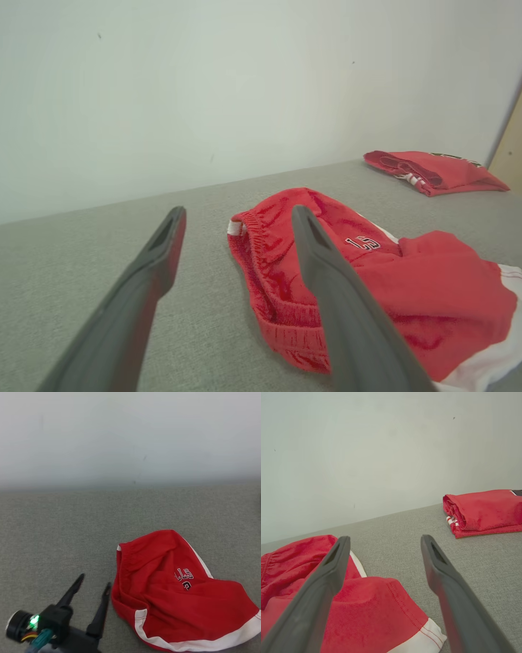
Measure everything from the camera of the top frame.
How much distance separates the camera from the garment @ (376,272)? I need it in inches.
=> Looks like 8.8 inches.
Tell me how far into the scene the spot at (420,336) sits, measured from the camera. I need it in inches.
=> 7.9 inches or so.
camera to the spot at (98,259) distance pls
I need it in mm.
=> Its depth is about 269 millimetres.
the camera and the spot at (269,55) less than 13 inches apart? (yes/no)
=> No.
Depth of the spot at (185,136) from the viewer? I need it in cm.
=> It's roughly 56.8 centimetres from the lens.
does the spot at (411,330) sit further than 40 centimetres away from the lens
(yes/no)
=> No.
